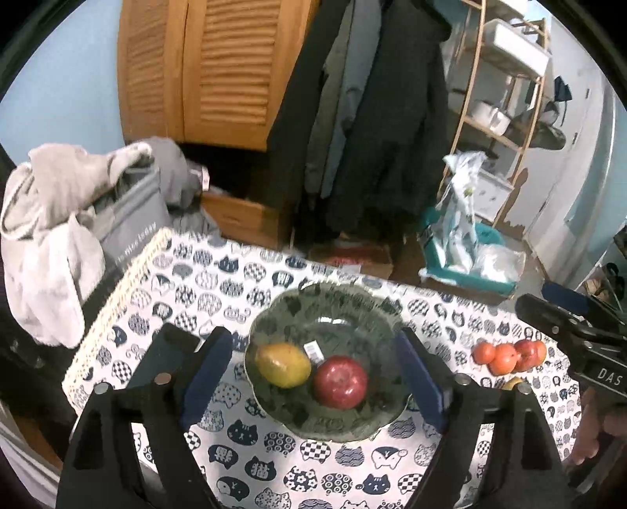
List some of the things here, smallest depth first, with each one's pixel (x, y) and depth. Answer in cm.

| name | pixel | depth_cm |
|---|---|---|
| red apple | [340, 382] | 27.0 |
| yellow mango | [283, 365] | 27.7 |
| orange tomato | [506, 356] | 31.9 |
| orange tomato | [484, 352] | 33.6 |
| gray laundry basket | [126, 219] | 35.4 |
| green scalloped plate | [347, 320] | 39.8 |
| black coat | [392, 164] | 52.0 |
| black coat | [288, 139] | 54.1 |
| clear plastic bag | [495, 262] | 57.4 |
| clear plastic bag | [455, 228] | 57.5 |
| white storage bin | [491, 192] | 65.3 |
| teal plastic basket | [486, 234] | 72.0 |

